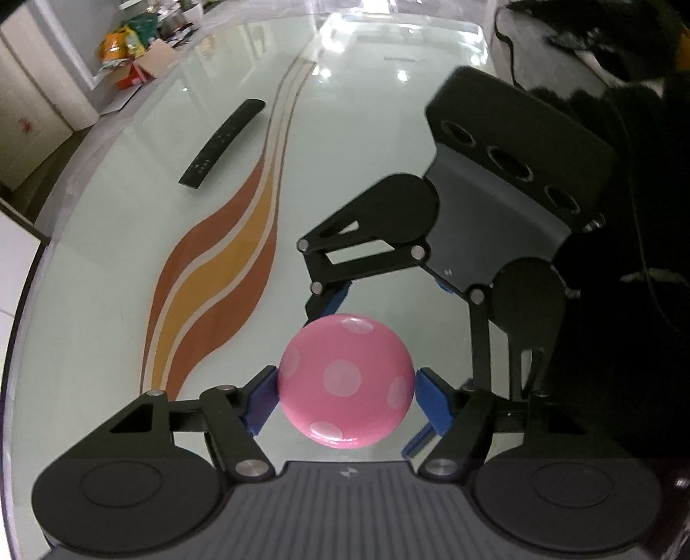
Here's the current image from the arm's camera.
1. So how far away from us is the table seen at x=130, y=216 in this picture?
Roughly 36.4 centimetres
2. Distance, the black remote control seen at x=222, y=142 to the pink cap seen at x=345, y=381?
Roughly 37.3 centimetres
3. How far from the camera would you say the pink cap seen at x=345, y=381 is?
Roughly 12.1 centimetres
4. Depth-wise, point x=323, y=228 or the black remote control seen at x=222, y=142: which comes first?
Point x=323, y=228
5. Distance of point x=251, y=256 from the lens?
Roughly 32.0 centimetres
